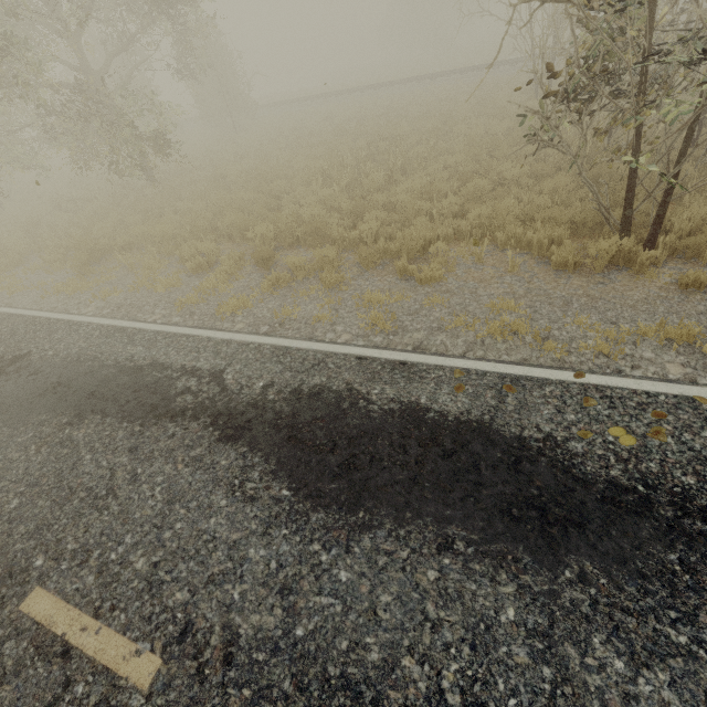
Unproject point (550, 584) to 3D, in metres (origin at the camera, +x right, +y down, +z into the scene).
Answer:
(1.39, 1.63, 2.49)

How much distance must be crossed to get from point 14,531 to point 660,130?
49.1 ft

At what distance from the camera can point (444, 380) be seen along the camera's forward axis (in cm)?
419

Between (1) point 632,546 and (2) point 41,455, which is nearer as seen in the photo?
(1) point 632,546

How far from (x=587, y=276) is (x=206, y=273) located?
294 inches

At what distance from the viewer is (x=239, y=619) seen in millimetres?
2643

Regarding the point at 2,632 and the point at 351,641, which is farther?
the point at 2,632

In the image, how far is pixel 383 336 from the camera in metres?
5.26

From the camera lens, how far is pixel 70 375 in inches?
217

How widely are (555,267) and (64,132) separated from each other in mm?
14658

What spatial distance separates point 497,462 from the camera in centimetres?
327

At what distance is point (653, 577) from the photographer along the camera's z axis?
243cm

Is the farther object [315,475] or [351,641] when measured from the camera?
[315,475]

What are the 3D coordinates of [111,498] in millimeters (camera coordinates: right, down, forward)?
(-2491, 1492, 3631)

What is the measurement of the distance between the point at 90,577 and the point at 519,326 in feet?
17.7

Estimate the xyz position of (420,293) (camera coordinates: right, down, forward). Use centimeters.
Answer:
(113, -102, 598)

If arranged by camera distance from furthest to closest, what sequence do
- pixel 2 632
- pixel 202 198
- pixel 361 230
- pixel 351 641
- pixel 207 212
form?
1. pixel 202 198
2. pixel 207 212
3. pixel 361 230
4. pixel 2 632
5. pixel 351 641

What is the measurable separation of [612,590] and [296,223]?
8.40 metres

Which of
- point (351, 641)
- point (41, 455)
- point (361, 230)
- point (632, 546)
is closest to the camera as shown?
point (351, 641)

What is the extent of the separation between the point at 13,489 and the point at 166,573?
95.2 inches

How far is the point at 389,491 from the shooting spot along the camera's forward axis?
3.21m

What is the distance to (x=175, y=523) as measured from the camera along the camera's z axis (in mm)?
3312

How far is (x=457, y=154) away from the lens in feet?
33.5
